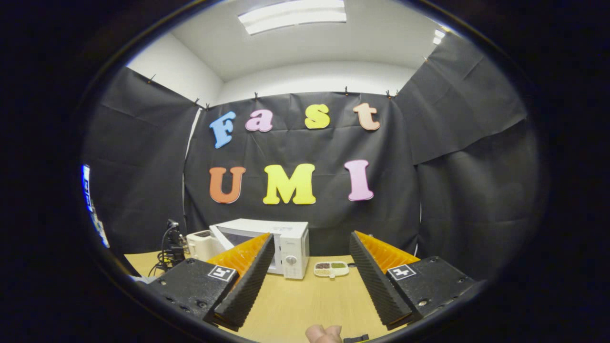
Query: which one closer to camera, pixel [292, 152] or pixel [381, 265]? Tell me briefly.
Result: Between pixel [292, 152] and pixel [381, 265], the one closer to the camera is pixel [381, 265].
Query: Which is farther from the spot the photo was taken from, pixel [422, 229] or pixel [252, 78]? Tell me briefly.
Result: Checking pixel [422, 229] against pixel [252, 78], the farther from the camera turns out to be pixel [252, 78].
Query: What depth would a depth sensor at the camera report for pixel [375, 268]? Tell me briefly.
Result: Pixel [375, 268] has a depth from the camera of 7.8 centimetres.
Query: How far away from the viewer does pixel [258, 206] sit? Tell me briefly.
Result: Pixel [258, 206] has a depth from the camera of 101.3 centimetres.
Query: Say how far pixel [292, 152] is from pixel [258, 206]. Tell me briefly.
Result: distance from pixel [292, 152] to pixel [258, 206] is roughly 50.6 centimetres
